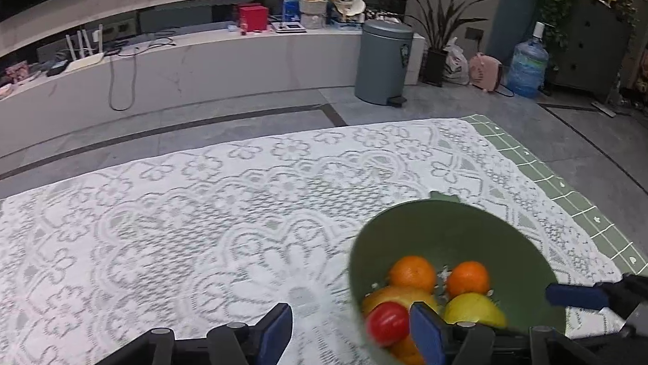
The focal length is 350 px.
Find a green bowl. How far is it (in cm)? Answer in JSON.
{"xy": [445, 230], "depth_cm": 35.4}
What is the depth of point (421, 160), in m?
0.547
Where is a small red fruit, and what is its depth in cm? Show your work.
Position in the image: (388, 323)
Edges: (378, 304), (398, 341)
Size in the image = √((398 − 378)² + (341 − 304)²) = 42 px
True size ≈ 2.7 cm
Distance from the camera = focal length × true size ÷ size in the image = 350 × 2.7 ÷ 42 = 22.5 cm
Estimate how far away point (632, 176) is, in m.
1.644
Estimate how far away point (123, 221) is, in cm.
37.7
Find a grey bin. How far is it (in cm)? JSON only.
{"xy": [385, 42], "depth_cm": 144.2}
